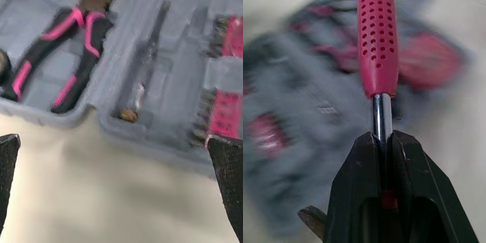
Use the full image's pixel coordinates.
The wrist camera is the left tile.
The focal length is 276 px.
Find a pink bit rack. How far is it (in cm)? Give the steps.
Location: (225, 115)
Opposite edges: (211, 112), (241, 116)
Size in pixels = sqrt((241 - 211)^2 + (116 - 112)^2) = 30 px
Real size: about 1.8 cm
Depth = focal length * real size / size in pixels = 276 * 1.8 / 30 = 16.6 cm
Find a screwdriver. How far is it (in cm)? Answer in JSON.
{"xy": [152, 46], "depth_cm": 21.1}
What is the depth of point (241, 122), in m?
0.174
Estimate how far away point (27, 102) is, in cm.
19.1
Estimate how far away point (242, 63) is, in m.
0.189
